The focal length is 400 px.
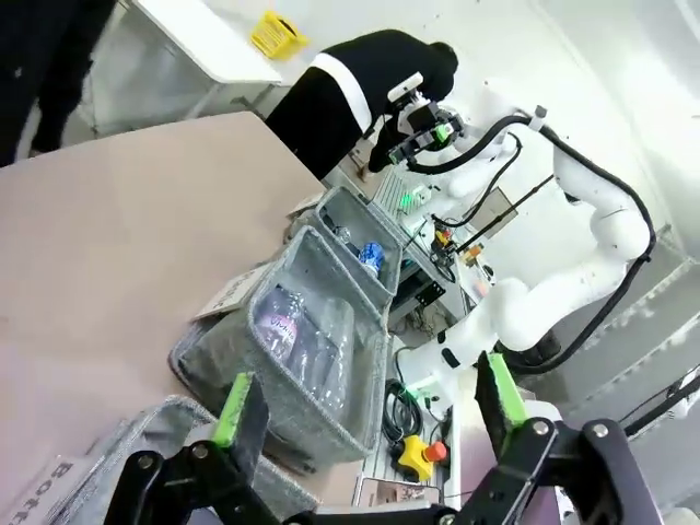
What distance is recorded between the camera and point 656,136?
2.473 meters

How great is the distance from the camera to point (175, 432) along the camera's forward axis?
1.006ft

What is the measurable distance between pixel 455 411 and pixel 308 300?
634 mm

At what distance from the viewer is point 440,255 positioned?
6.740ft

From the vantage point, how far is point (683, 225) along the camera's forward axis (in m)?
2.700

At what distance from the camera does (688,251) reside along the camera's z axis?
2758mm

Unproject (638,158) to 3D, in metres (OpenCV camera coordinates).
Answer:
(2.443, -0.935, 2.647)

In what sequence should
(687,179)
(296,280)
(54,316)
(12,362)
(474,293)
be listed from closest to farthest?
(12,362), (54,316), (296,280), (474,293), (687,179)

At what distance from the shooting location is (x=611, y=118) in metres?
2.594

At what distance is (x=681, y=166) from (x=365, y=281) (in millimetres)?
3438

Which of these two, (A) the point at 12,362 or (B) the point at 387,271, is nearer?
(A) the point at 12,362

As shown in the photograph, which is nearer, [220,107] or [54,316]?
[54,316]

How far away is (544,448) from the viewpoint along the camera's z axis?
85 millimetres

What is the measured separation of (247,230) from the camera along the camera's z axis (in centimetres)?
65.5

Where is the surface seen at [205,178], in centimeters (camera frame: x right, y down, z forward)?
(-25.1, -15.5, 64.5)

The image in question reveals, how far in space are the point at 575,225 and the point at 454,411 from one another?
2.903 m

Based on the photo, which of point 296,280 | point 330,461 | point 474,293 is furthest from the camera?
point 474,293

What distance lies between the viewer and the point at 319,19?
9.317ft

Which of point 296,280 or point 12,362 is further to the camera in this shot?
point 296,280

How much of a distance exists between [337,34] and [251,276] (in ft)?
10.086

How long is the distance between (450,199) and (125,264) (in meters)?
1.704

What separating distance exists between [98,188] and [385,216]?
158.1cm

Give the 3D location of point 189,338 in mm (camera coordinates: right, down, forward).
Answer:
(-182, 80, 421)
